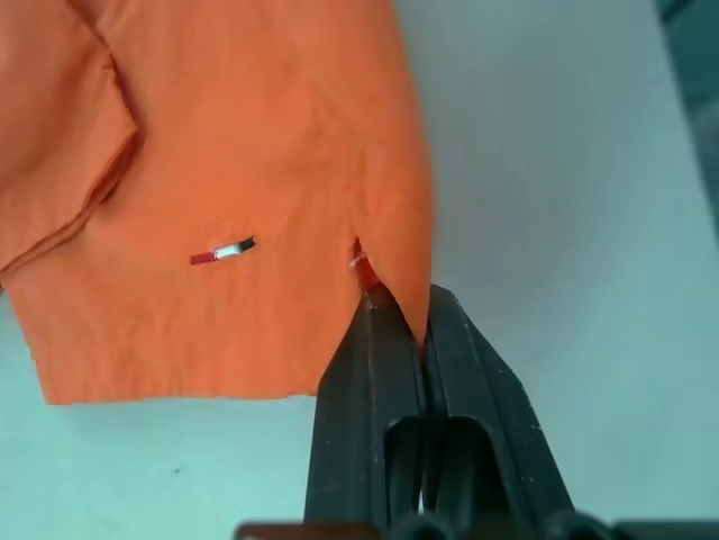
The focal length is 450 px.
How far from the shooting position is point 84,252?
188mm

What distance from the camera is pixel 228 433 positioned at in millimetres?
184

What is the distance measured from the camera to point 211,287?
6.54 inches

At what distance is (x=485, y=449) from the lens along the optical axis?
0.198 feet

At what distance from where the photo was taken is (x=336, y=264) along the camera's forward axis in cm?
12.9

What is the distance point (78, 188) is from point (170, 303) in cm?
6.4

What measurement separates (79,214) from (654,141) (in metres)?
0.213

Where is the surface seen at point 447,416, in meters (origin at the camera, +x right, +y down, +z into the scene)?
(0.012, 0.020, 0.061)

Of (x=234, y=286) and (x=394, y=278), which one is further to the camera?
(x=234, y=286)

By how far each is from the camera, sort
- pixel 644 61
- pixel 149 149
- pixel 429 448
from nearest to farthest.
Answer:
pixel 429 448
pixel 644 61
pixel 149 149

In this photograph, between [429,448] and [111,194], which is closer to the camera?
[429,448]

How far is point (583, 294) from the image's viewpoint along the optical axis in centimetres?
14.0

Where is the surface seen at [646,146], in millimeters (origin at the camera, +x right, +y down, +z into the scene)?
(87, -38, 133)

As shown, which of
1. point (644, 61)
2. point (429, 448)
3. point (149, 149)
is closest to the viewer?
point (429, 448)

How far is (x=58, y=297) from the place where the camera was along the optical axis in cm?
19.5

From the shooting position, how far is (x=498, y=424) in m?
0.060

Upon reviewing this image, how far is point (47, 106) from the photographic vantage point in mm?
177

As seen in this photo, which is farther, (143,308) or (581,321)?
(143,308)

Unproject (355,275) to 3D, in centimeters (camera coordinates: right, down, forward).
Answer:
(-0.1, 0.1, 12.1)

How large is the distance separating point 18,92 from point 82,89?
26mm

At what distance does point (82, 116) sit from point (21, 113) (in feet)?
0.082

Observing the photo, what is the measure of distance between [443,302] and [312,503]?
1.47 inches

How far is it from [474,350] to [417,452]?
0.018 m
